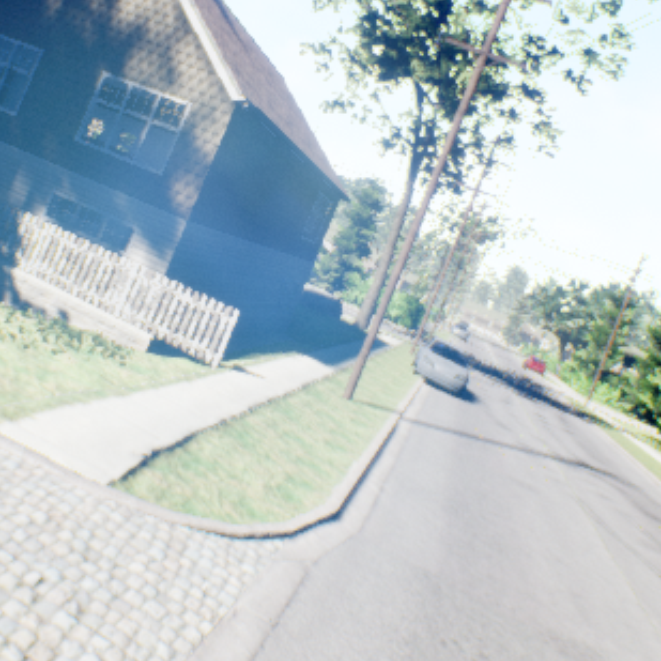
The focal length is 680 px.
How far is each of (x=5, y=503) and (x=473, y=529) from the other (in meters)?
7.69

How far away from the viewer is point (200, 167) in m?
16.9

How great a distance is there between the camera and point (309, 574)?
750 centimetres

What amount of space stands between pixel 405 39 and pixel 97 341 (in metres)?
27.9

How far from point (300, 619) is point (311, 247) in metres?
24.4

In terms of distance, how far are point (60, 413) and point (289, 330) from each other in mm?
24117

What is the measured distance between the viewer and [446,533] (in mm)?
10877

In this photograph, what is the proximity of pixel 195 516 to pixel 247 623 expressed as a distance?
147cm

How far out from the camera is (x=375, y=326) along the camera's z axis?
1667 centimetres

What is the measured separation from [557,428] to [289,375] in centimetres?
1832

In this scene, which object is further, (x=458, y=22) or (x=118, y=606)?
(x=458, y=22)

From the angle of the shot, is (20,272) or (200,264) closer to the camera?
(20,272)

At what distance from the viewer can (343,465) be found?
11440mm

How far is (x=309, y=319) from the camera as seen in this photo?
33126mm

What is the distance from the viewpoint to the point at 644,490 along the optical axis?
24.4 metres

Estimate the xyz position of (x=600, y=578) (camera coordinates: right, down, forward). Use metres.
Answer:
(4.11, 3.67, 12.16)

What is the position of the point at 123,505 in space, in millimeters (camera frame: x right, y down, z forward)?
(-2034, 1624, 6906)

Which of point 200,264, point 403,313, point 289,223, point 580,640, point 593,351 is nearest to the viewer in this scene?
point 580,640

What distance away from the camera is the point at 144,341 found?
14519mm

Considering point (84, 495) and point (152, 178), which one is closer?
point (84, 495)

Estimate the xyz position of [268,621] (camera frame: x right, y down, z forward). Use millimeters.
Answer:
(-565, 2342, 6309)

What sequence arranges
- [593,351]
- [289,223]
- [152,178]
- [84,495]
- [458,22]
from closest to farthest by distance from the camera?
[84,495] → [152,178] → [289,223] → [458,22] → [593,351]

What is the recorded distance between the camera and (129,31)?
56.2ft
